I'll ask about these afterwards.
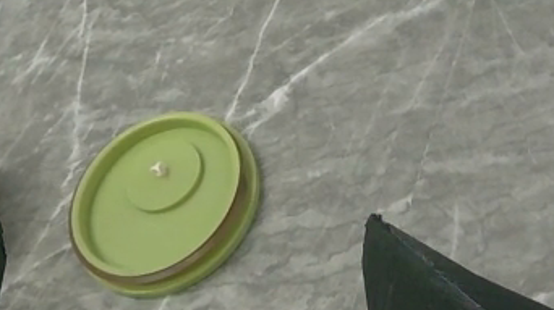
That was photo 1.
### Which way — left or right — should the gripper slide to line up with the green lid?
left

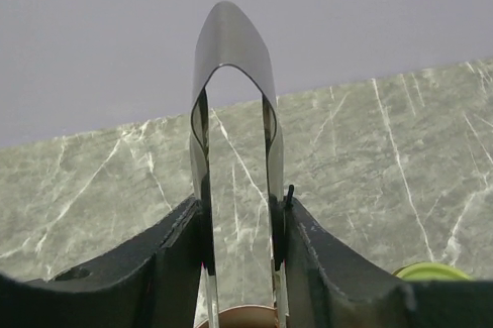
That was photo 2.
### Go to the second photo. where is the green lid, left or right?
right

